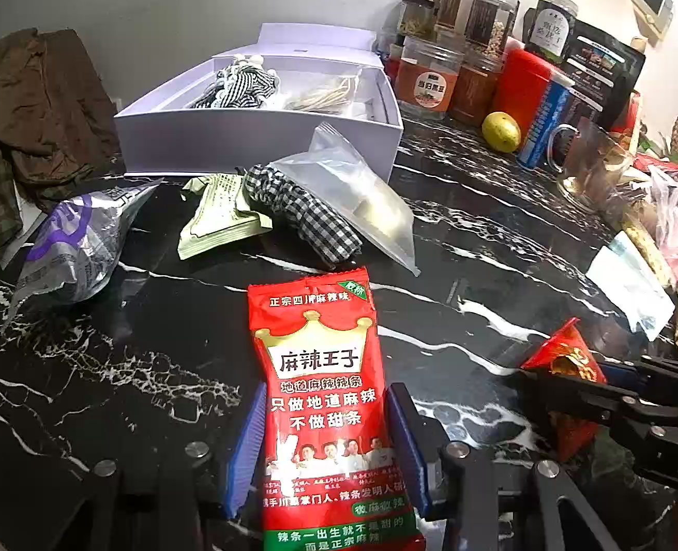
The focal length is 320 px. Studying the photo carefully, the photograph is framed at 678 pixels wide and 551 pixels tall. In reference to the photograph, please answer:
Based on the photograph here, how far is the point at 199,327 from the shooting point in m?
0.143

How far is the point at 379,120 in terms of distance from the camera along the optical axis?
0.294m

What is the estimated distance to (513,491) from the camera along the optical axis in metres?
0.059

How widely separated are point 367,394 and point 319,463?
0.033m

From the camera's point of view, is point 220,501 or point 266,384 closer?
point 220,501

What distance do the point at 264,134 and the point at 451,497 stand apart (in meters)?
0.223

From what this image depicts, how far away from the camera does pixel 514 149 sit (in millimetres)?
348

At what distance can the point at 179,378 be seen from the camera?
123mm

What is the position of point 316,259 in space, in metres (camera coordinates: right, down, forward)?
(-0.013, -0.009, 0.183)

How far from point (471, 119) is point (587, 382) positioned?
16.72 inches

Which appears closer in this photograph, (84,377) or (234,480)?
(234,480)

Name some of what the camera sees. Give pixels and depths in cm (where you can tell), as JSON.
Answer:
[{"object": "lemon", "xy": [501, 132], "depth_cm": 33.5}, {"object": "glass mug", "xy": [589, 163]}, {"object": "silver-purple bag", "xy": [72, 246], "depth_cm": 11.7}, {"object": "long red snack packet", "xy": [325, 412], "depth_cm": 10.8}, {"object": "white open box", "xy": [253, 132], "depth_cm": 20.1}, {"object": "clear zip bag", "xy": [361, 194]}]

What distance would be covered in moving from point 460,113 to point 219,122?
372mm

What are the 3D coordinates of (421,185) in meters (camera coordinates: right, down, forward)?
(0.070, -0.077, 0.259)

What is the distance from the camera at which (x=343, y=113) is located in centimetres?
33.1

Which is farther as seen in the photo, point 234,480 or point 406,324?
point 406,324

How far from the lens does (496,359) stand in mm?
156

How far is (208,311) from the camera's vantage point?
15.0cm
